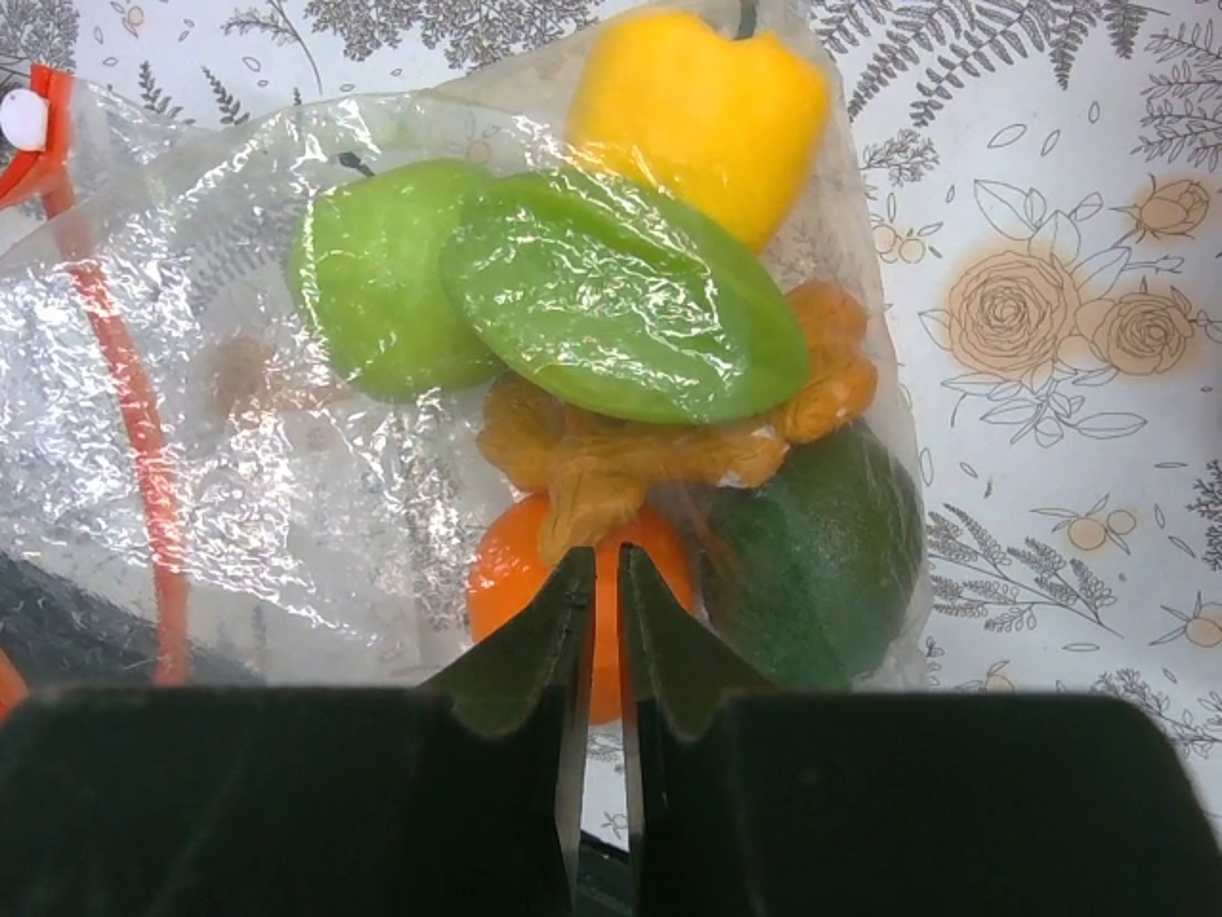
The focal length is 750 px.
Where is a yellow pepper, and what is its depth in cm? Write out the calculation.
Pixel: (694, 113)
Edge pixels: (591, 58), (811, 165)
Apparent size = √((811 − 591)² + (165 − 58)²) = 245 px
Real size ≈ 6.6 cm
Depth = focal length × real size / apparent size = 750 × 6.6 / 245 = 20.2 cm
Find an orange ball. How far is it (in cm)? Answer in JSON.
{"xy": [510, 574], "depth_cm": 22.2}
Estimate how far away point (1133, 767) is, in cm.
3.2
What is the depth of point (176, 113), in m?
0.304
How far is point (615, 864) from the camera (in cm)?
28.8
